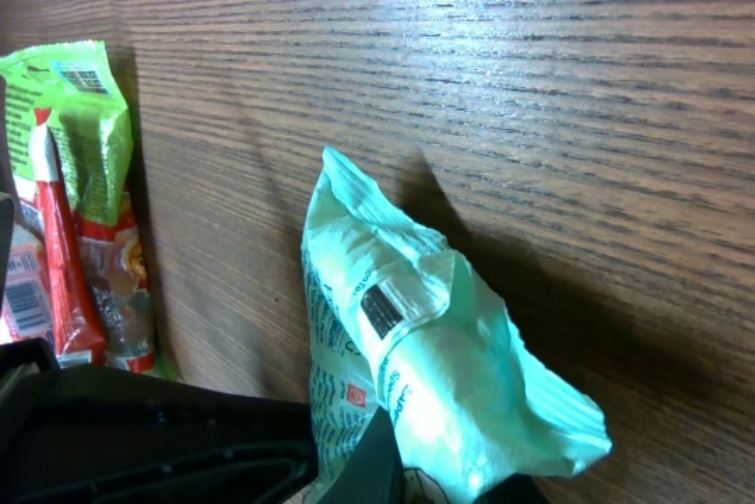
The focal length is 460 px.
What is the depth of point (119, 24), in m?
0.19
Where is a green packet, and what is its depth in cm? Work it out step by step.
Position in the image: (58, 74)
Edges: (56, 43), (80, 215)
Size in the image = √((80 - 56)² + (215 - 43)²) = 174 px
Real size ≈ 7.6 cm
Distance = focal length · real size / size in the image = 460 · 7.6 / 174 = 20.1 cm
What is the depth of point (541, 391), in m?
0.08
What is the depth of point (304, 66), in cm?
12.7
